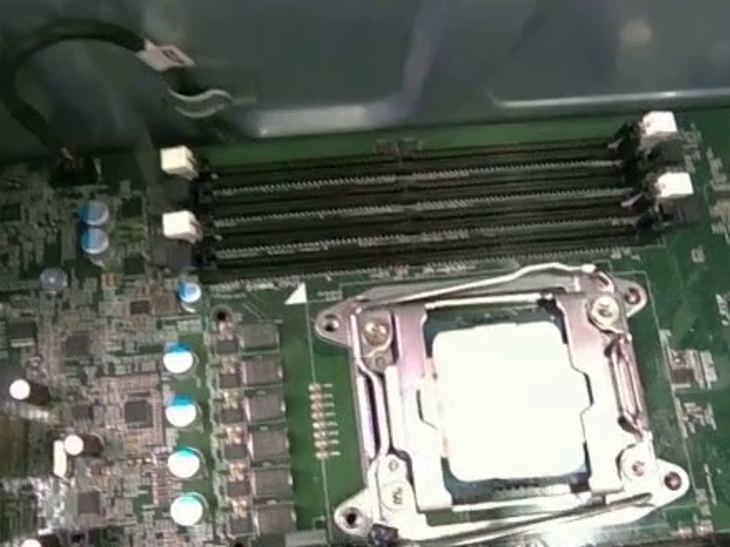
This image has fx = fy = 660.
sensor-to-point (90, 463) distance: 7.1 inches
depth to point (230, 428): 7.4 inches
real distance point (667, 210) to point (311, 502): 5.4 inches
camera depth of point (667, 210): 8.1 inches
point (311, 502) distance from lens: 7.2 inches
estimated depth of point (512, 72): 8.0 inches
